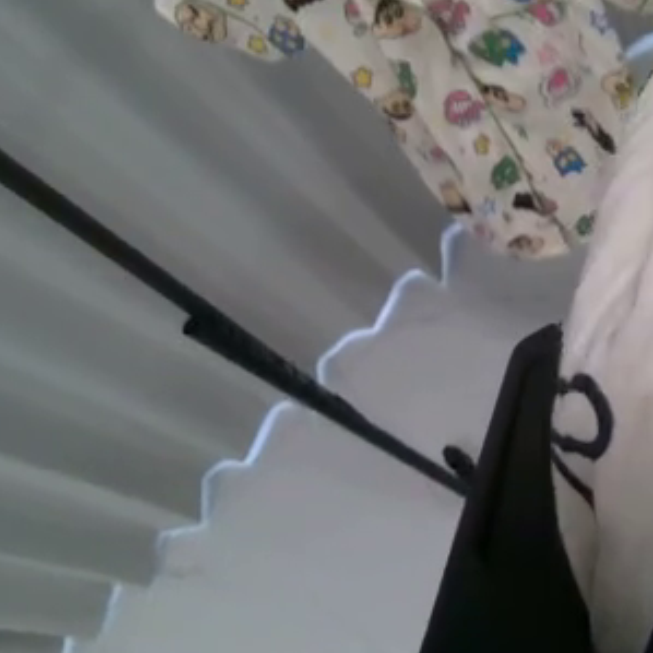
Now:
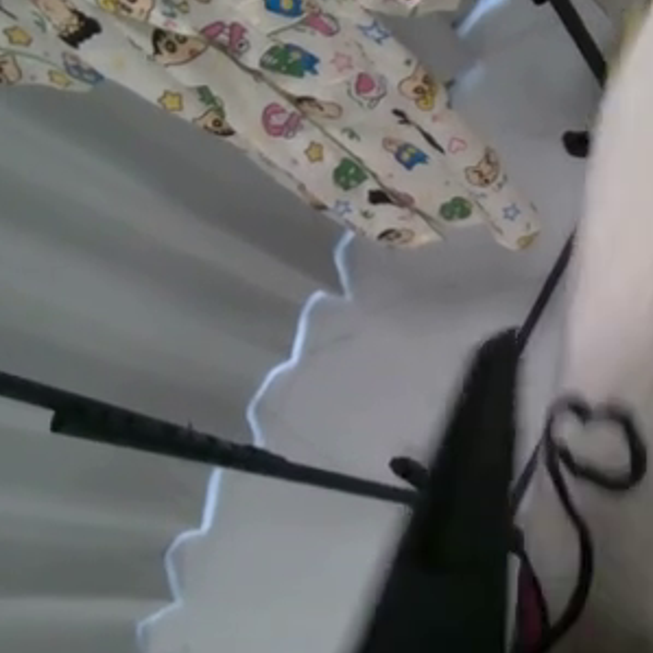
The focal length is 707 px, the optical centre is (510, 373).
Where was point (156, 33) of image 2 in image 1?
[382, 3]
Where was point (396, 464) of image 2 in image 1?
[448, 452]
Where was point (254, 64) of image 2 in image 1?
[462, 47]
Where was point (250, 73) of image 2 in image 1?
[453, 55]
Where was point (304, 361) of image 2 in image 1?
[385, 332]
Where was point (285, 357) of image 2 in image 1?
[368, 323]
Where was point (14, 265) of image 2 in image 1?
[159, 169]
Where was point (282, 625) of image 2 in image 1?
[297, 574]
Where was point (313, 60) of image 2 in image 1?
[519, 49]
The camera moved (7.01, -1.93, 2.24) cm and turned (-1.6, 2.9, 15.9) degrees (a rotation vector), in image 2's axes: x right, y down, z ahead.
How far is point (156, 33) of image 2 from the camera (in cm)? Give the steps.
Match in image 1: (382, 3)
Lens distortion: too large to triangulate
Depth ≈ 62.5 cm
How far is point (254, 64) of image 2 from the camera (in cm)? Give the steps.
Match in image 1: (462, 47)
Lens distortion: small
Corrected for the turn = (462, 47) rotated by (1.6, -2.9, -15.9) degrees = (333, 52)
Disparity in x = 333 - 254 = 79 px
Pixels from centre = 333 - 510 = -177 px
Depth = (focal length × move right - pixels from centre × move ahead) / disparity = (707 × 7.01 - (-177) × 2.24) / 79 = (4956.07 - (-396.48)) / 79 = 5352.55 / 79 = 67.8 cm
